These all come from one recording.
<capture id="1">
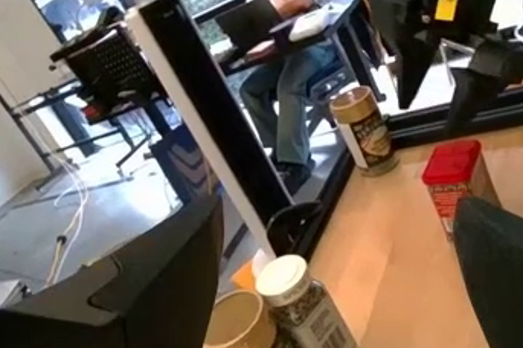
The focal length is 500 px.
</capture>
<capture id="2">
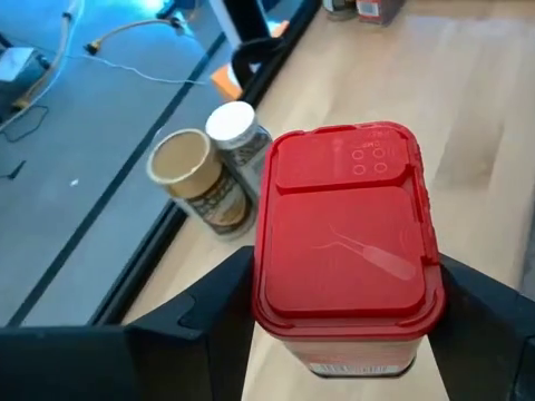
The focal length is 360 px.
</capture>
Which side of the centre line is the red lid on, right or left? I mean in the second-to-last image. right
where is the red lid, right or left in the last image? right
